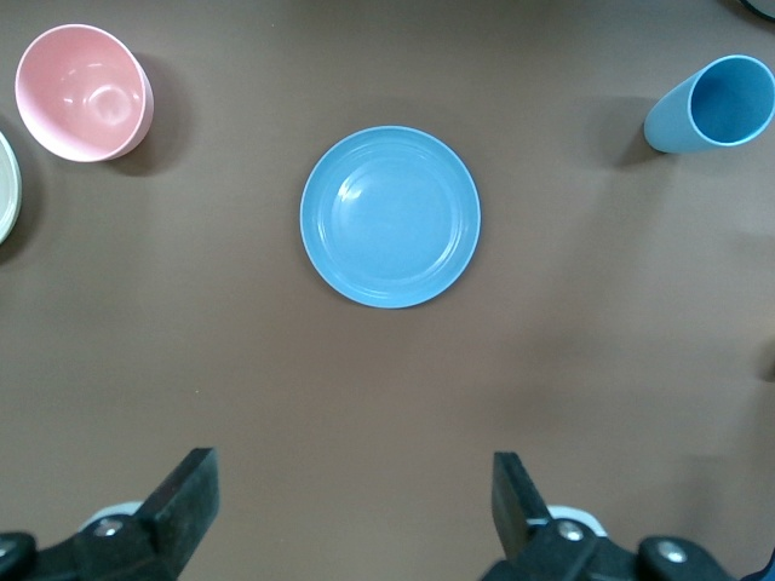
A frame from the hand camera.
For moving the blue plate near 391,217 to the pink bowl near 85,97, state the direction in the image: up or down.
up

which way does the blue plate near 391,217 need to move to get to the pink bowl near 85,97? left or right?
left

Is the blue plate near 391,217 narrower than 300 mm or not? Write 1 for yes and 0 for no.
1

